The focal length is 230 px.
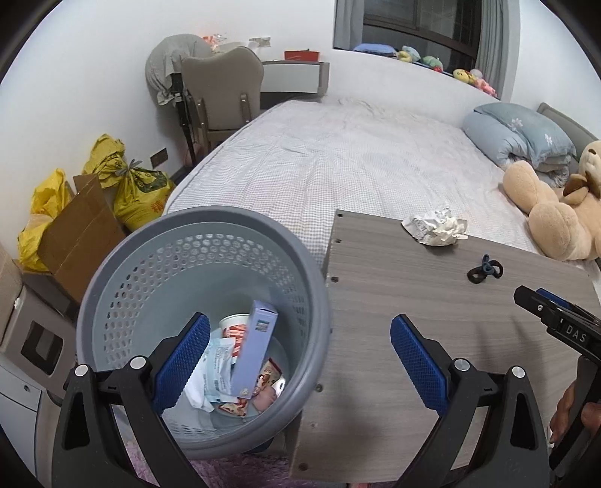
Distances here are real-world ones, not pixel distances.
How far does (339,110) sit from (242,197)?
94.6cm

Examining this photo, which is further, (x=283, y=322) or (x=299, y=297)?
(x=283, y=322)

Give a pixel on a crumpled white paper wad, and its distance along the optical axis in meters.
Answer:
(435, 228), 0.260 meters

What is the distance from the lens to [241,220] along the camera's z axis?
0.849 ft

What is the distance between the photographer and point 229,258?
1.016 feet

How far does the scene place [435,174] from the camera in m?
0.637

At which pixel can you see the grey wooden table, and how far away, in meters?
(394, 285), 0.234 meters

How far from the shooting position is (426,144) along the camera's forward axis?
2.769ft

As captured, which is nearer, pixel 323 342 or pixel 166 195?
pixel 323 342

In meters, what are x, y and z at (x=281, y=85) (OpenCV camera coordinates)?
(-0.115, -0.979, 1.097)

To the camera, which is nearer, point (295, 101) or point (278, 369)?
point (278, 369)

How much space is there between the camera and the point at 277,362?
0.368 metres

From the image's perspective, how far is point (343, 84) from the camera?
1333 mm

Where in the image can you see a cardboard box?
(79, 233)

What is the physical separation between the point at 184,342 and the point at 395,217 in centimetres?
47.3

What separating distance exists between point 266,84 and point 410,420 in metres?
1.524

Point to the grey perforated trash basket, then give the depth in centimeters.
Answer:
(203, 233), 27.8 centimeters

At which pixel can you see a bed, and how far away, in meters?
(356, 165), 0.615 meters

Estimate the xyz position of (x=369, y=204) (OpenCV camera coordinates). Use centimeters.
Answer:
(15.1, -10.5, 48.8)

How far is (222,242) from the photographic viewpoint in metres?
0.290

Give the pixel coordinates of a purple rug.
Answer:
(233,469)

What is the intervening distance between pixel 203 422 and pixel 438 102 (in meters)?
2.070

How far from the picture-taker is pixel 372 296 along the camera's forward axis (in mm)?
226
